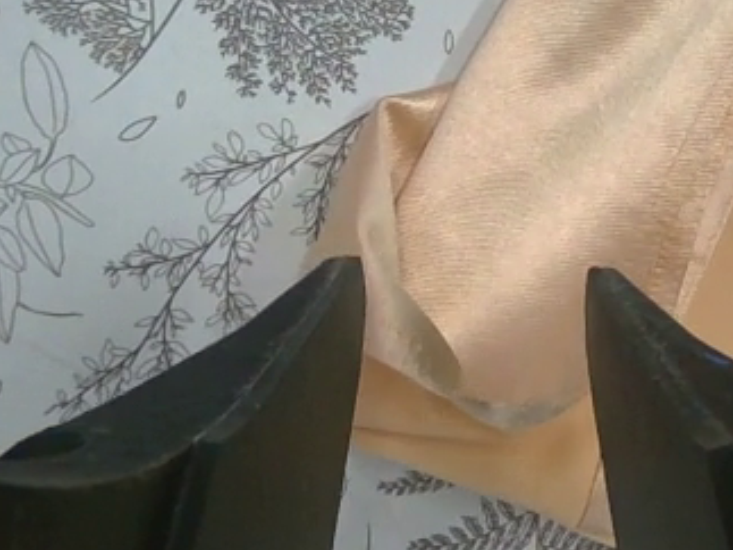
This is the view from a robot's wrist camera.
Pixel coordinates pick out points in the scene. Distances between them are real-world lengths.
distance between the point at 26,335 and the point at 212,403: 12.8 cm
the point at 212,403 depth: 9.0 cm
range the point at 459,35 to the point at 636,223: 6.5 cm
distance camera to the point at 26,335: 20.4 cm
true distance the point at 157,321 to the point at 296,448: 11.7 cm
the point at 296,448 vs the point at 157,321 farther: The point at 157,321
